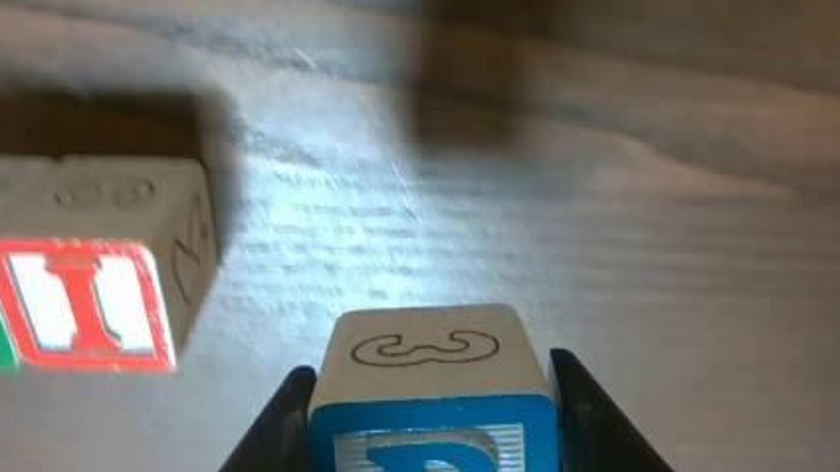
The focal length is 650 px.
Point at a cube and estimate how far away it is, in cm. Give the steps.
Pixel: (432, 423)
Opposite edges: (310, 422), (555, 422)
Apparent size = 555 - 310 = 245 px
Physical size: about 2.9 cm
Distance = focal length * physical size / apparent size = 650 * 2.9 / 245 = 7.7 cm
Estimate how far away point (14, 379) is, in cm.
16.6
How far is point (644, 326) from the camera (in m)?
0.153
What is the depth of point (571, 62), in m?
0.122
